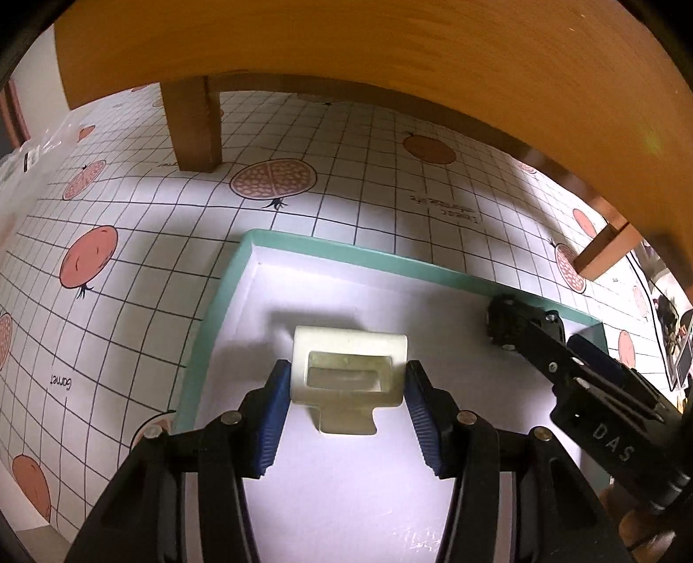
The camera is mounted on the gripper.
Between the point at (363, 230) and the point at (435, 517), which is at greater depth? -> The point at (363, 230)
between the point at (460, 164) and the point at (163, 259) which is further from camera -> The point at (460, 164)
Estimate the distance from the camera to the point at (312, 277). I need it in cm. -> 16.4 cm
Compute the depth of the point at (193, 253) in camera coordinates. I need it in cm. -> 16.3 cm
